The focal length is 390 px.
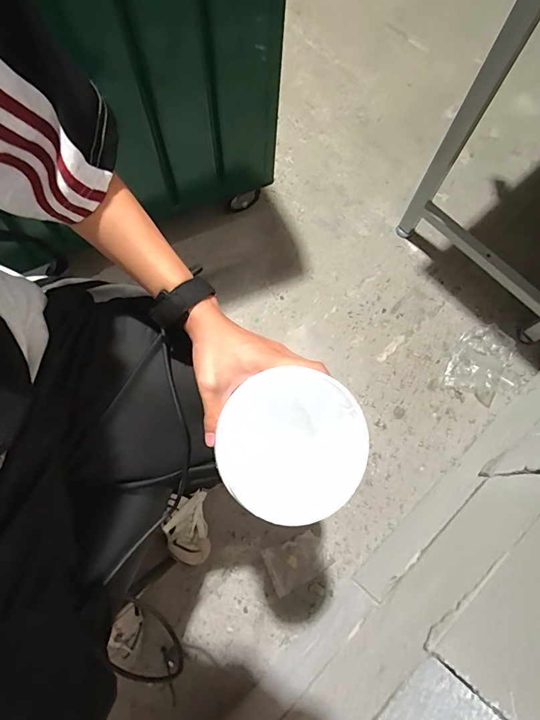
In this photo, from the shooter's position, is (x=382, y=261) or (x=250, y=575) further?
(x=382, y=261)

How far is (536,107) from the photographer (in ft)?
3.37

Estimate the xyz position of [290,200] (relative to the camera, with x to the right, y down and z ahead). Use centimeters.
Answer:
(5.4, -42.4, 103.9)

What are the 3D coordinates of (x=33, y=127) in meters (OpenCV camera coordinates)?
(-0.178, -0.175, 0.294)

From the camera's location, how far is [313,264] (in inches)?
39.44

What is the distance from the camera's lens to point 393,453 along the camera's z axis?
2.950ft

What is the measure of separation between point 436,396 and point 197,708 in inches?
32.60

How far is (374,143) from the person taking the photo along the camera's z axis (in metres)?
1.07

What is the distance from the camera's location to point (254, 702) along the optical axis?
776mm

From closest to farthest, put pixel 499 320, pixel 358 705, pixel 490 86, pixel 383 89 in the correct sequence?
pixel 358 705 → pixel 490 86 → pixel 499 320 → pixel 383 89

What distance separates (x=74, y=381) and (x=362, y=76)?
1133 mm

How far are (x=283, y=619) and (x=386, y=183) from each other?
1.06 metres

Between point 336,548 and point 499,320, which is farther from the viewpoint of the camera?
point 499,320

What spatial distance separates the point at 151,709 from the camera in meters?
0.76

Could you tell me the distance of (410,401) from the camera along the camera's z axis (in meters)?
0.93

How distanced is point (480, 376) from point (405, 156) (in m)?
0.62

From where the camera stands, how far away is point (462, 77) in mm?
1006

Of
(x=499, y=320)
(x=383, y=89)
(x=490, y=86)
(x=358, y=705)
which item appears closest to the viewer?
(x=358, y=705)

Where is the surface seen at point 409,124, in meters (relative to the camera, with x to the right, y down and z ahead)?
(0.378, -0.639, 1.060)

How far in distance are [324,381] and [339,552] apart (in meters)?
0.65

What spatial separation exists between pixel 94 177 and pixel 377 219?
2.764 ft

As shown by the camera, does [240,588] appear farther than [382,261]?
No

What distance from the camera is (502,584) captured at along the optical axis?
458 mm
